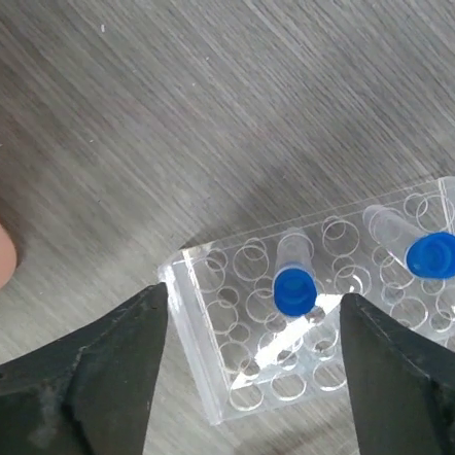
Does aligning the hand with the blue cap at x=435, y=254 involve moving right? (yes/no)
Yes.

